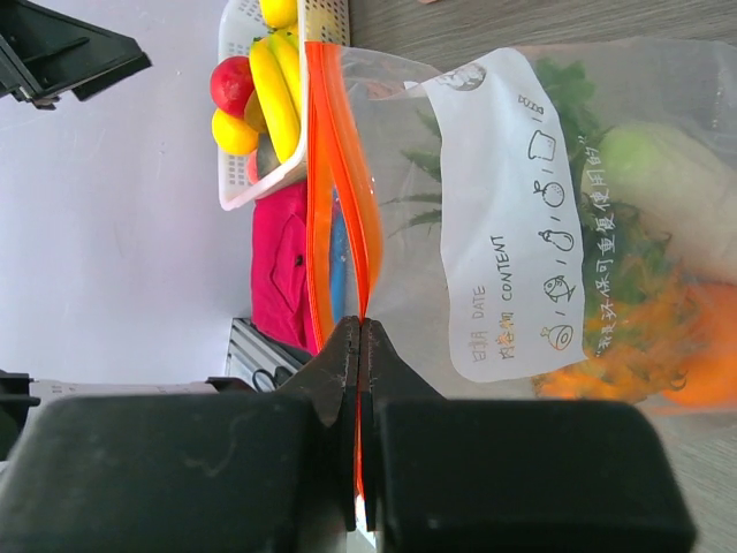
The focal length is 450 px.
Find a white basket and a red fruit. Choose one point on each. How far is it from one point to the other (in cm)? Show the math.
White basket: at (324, 17), depth ≈ 56.6 cm
Red fruit: at (232, 81), depth ≈ 59.0 cm
Gap across the image ≈ 14.2 cm
Depth gap = 59.0 - 56.6 = 2.4 cm
Straight-line distance = √(gap across the image² + depth gap²) = √(14.2² + 2.4²) = 14.4 cm
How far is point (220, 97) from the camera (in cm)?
59.8
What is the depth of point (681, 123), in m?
0.29
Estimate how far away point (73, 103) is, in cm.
65.8
